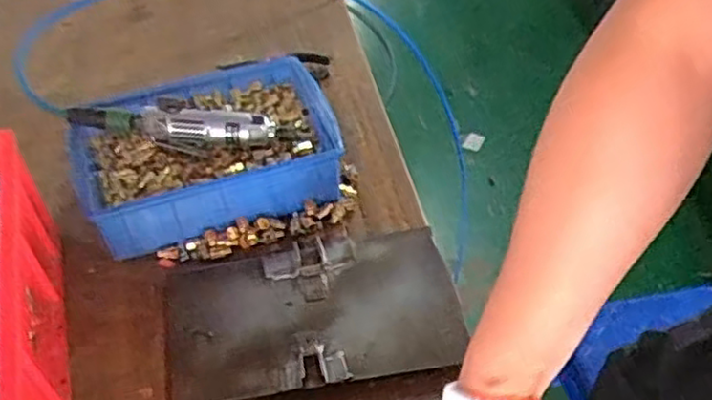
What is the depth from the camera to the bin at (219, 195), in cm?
81.2
